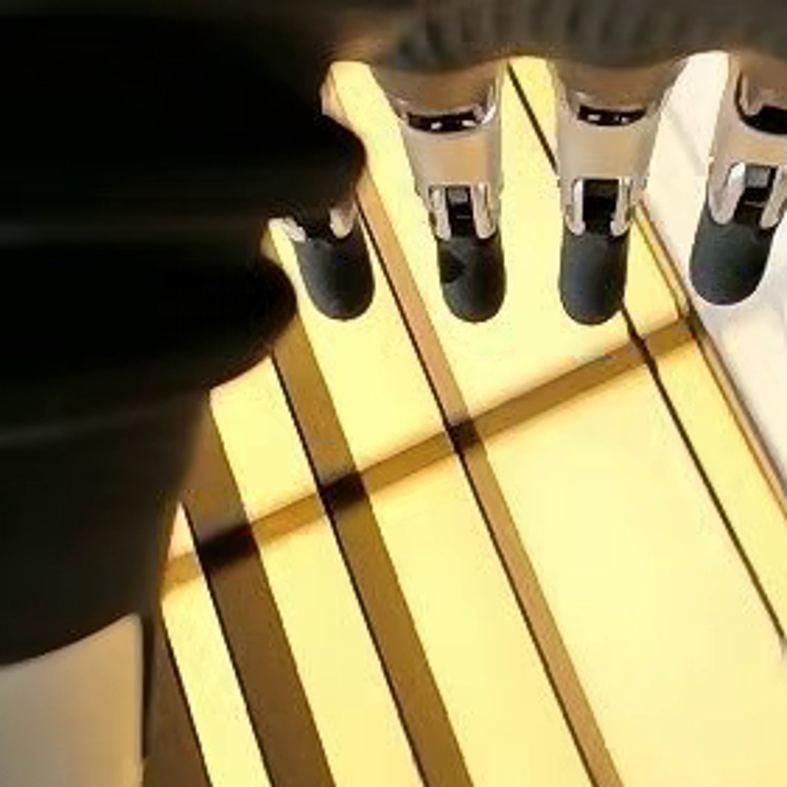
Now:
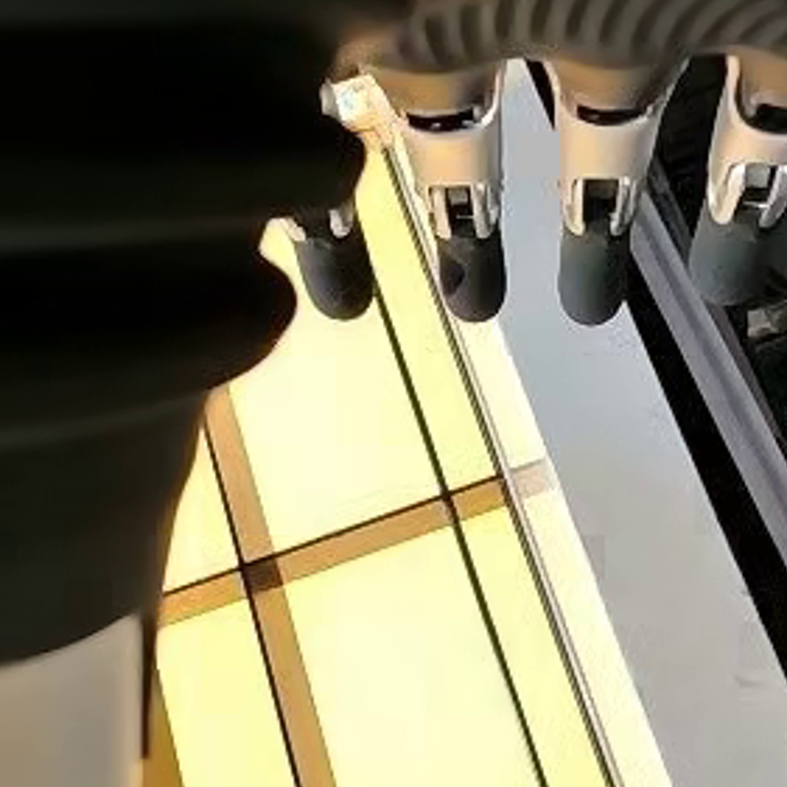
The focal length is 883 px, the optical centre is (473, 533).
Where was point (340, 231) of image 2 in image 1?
on the gripper
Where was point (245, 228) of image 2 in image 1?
on the gripper
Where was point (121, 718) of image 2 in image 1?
on the gripper
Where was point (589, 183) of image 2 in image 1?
on the gripper
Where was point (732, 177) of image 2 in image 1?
on the gripper
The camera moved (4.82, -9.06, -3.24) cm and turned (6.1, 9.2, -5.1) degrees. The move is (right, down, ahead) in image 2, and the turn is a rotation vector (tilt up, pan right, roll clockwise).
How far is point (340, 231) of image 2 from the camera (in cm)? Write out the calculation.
Same point in image 1: it moves with the camera, so can't triangulate
Depth ≈ 15.1 cm
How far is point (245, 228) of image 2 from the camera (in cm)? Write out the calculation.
Same point in image 1: it moves with the camera, so can't triangulate
Depth ≈ 6.2 cm
